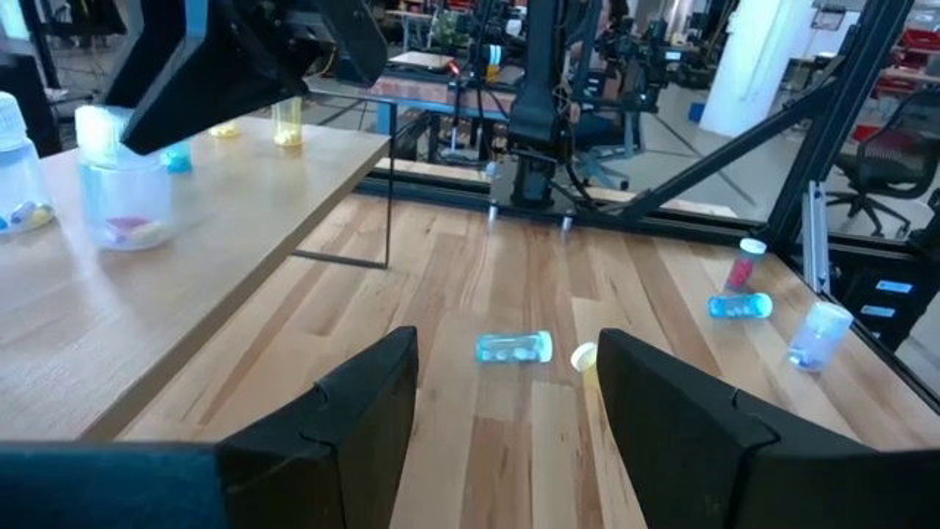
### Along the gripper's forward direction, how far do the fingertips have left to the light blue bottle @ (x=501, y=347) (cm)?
Roughly 26.8 cm

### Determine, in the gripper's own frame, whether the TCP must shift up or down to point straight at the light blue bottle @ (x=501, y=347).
Down

